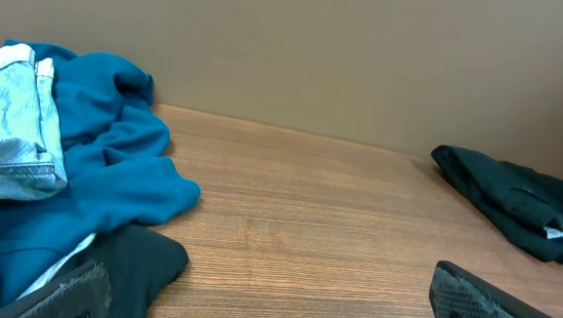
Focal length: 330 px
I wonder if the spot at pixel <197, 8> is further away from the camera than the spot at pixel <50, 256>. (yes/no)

yes

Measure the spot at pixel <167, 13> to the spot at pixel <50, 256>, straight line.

40.0 centimetres

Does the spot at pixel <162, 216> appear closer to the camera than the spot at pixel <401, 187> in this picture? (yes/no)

yes

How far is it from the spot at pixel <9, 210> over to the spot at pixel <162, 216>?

12.4 centimetres

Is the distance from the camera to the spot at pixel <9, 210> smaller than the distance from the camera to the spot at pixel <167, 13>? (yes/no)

yes

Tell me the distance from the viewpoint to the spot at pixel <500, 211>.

55.6 centimetres

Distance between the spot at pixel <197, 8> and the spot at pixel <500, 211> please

58.9 centimetres

